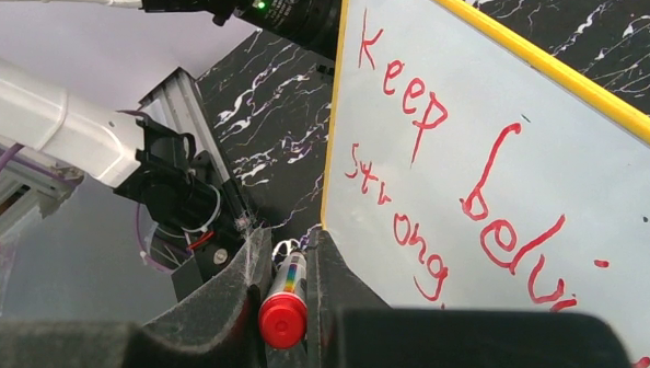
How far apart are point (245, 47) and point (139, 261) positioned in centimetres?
35.5

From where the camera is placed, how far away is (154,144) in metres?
0.496

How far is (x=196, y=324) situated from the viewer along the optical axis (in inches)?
2.93

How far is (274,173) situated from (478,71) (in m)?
0.383

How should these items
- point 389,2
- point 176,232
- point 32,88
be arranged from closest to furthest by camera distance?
1. point 389,2
2. point 32,88
3. point 176,232

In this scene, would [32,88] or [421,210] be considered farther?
[32,88]

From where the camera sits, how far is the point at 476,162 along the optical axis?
24.5cm

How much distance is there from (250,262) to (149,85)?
0.757 m

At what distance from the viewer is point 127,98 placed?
791 mm

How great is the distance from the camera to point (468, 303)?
0.280m

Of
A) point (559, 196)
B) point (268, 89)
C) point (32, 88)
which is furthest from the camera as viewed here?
point (268, 89)

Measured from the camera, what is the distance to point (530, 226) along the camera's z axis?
221 mm

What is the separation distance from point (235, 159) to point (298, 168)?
4.23 inches

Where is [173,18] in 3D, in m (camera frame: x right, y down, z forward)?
(-0.235, -0.257, 0.729)

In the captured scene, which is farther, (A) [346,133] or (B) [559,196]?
(A) [346,133]

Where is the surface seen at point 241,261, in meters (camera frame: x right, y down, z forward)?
(-0.020, 0.018, 0.111)

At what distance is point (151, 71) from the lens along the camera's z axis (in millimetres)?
775

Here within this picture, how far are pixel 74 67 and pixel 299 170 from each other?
41.6 centimetres

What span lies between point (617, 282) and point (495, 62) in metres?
0.105

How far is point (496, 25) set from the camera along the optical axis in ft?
0.695

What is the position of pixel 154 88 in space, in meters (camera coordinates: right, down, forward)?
(-0.289, -0.163, 0.799)

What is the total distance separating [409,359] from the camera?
0.032 meters

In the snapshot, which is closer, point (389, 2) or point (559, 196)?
point (559, 196)
